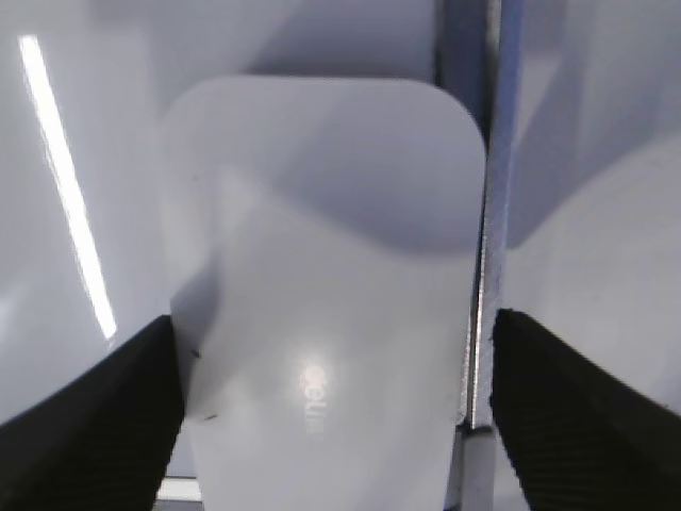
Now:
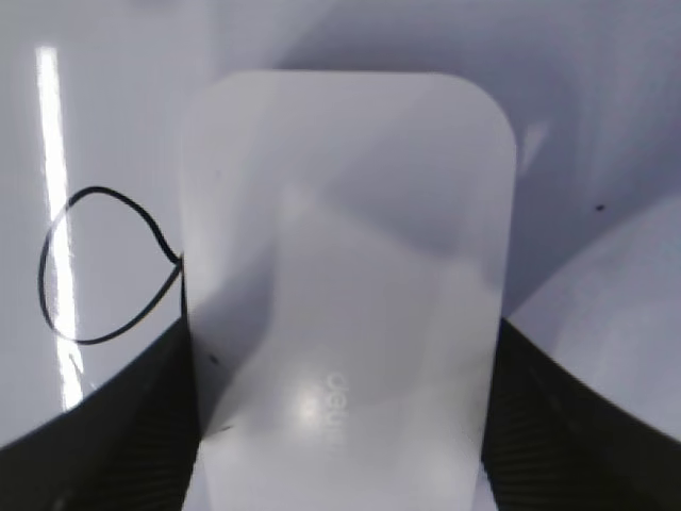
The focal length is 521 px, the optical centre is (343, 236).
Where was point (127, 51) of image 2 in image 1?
out of view
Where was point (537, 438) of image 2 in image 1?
on the gripper
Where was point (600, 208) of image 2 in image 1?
out of view
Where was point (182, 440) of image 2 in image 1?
on the gripper
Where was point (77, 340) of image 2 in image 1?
out of view
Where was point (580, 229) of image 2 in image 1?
out of view
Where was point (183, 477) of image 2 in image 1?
on the gripper
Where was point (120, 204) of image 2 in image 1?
out of view
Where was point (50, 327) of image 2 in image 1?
out of view
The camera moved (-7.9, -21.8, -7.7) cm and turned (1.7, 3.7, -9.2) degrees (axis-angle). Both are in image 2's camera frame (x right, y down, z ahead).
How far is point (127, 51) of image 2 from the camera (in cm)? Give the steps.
In image 1: out of view, so can't triangulate
Depth by eye ≈ 10.8 cm
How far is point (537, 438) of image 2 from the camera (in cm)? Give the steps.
In image 1: it moves with the camera, so can't triangulate
Depth by eye ≈ 8.2 cm
